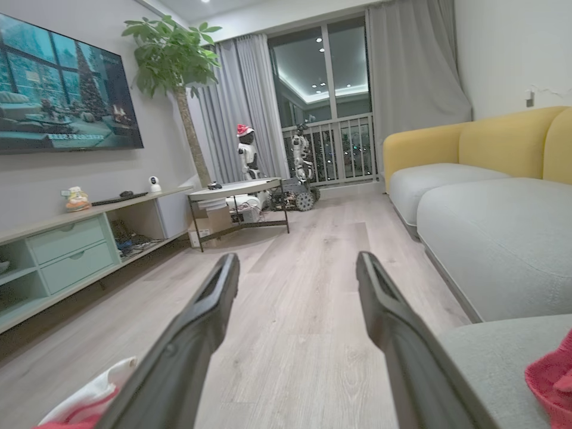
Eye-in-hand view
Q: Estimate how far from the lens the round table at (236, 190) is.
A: 2.18 m.
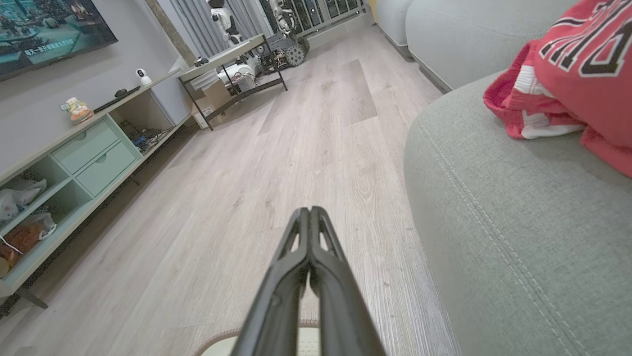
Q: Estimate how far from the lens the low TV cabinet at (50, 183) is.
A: 1.33 m.
